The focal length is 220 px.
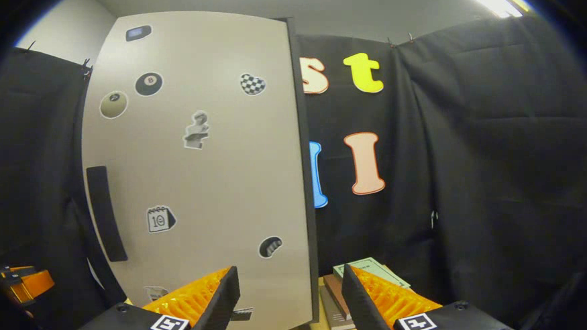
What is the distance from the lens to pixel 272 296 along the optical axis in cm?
33.0

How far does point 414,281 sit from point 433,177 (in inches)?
23.94

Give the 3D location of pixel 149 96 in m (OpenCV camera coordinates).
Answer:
(-0.207, -0.118, 0.246)

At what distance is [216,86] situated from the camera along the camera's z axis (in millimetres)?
301

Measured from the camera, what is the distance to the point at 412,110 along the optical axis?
93.2 cm

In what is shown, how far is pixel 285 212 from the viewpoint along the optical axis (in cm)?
35.1

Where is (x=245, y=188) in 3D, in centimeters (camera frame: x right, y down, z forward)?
(-7.3, 4.1, 31.8)

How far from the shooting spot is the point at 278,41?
14.18 inches

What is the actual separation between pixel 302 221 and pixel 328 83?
79.5 centimetres

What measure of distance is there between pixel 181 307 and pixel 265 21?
50.4cm

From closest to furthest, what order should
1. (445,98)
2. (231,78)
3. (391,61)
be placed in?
(231,78) → (445,98) → (391,61)

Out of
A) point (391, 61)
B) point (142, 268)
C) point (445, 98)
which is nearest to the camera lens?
point (142, 268)

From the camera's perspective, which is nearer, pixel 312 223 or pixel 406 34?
pixel 312 223

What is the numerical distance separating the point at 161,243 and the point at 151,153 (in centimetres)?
14.6

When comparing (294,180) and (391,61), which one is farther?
(391,61)

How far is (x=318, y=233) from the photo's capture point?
86.3 cm

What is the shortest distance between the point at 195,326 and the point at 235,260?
0.264 m

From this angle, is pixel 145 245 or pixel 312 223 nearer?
pixel 145 245

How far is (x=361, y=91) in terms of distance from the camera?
962mm

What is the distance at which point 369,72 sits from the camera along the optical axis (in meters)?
0.981

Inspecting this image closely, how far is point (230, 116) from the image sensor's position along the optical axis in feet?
1.022

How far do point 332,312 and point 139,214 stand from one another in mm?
601

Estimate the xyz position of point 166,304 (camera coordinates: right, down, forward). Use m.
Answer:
(-0.067, 0.081, 0.074)
